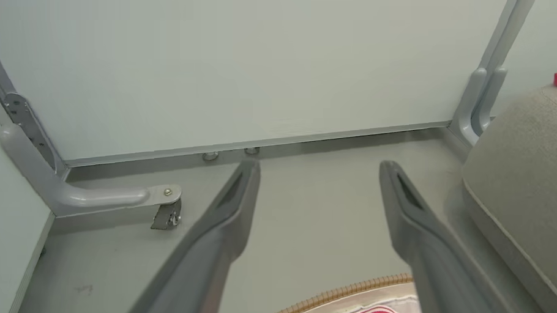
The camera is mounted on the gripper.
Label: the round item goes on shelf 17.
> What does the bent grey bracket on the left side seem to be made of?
Painted metal
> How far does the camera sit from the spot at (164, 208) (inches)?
about 23.4 in
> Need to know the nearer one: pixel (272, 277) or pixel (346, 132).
pixel (272, 277)
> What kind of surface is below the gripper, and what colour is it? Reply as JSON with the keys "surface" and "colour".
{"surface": "smooth flat surface", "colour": "grey"}
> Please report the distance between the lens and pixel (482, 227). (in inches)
about 21.1 in
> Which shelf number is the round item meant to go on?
The round item is meant to go on shelf 17.
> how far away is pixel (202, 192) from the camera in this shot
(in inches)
about 27.4 in
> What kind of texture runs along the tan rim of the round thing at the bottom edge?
Ridged, with small repeating bumps
